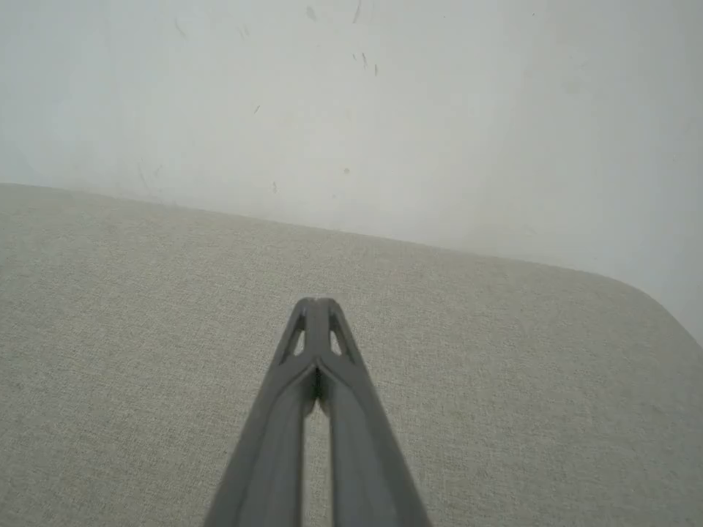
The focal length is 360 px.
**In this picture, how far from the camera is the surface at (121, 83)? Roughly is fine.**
56 centimeters

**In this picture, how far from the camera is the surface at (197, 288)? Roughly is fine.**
33 centimeters

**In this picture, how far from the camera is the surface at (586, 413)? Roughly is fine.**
29 centimeters

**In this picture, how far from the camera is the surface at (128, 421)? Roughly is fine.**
22 centimeters

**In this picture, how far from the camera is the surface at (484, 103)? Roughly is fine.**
51 centimeters

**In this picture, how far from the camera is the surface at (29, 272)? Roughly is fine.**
32 centimeters

